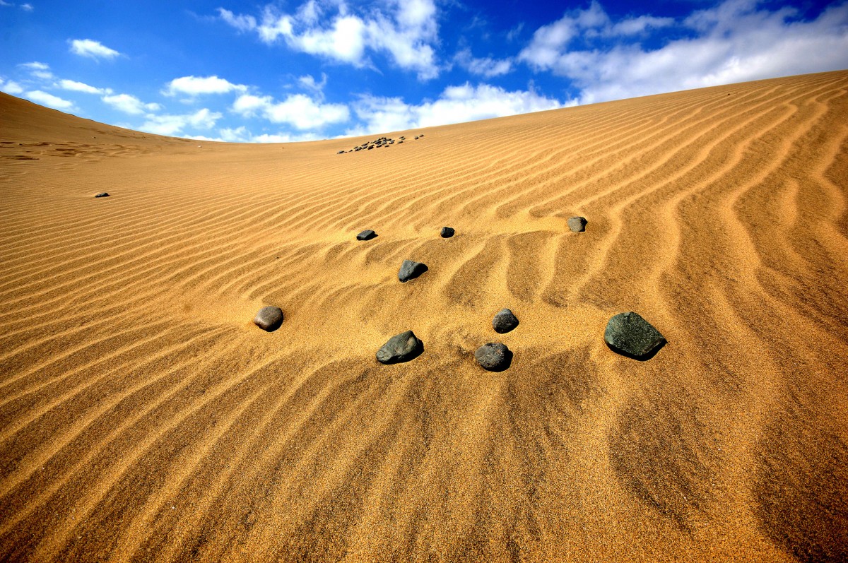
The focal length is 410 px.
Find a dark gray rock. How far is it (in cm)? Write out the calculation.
Position in the image: (632, 335)
Edges: (606, 326), (661, 347)
Size in pixels = √((661 − 606)² + (347 − 326)²) = 59 px
True size ≈ 13.0 cm
Distance = focal length × true size ÷ size in pixels = 410 × 13.0 ÷ 59 = 90.3 cm
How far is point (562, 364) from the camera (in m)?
0.904
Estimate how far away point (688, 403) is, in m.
0.785
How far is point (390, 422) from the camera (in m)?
0.840
